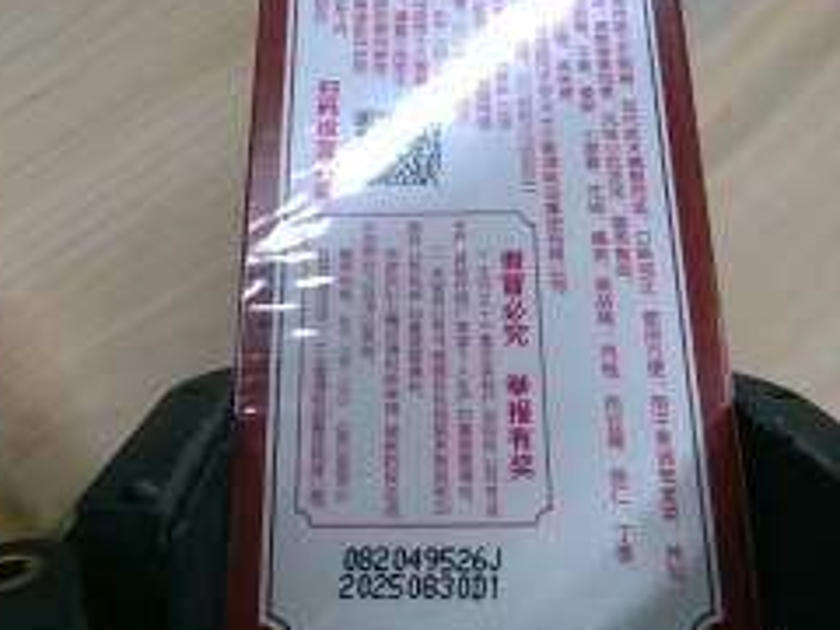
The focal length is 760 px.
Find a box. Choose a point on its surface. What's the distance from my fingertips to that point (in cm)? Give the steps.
Where the fingertips would meet: pixel (474, 425), depth ≈ 11.4 cm
Box: pixel (488, 547), depth ≈ 8.4 cm
Forward = object depth - fingertip depth = 8.4 - 11.4 = -3.0 cm
Right of the fingertips ≈ -0.1 cm
Down from the fingertips ≈ 1.2 cm
Straight-line distance = √(forward² + right² + down²) = √((-3.0)² + (-0.1)² + 1.2²) = 3.2 cm
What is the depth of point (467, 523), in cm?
8.5
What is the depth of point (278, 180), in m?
0.097
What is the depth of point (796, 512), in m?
0.078
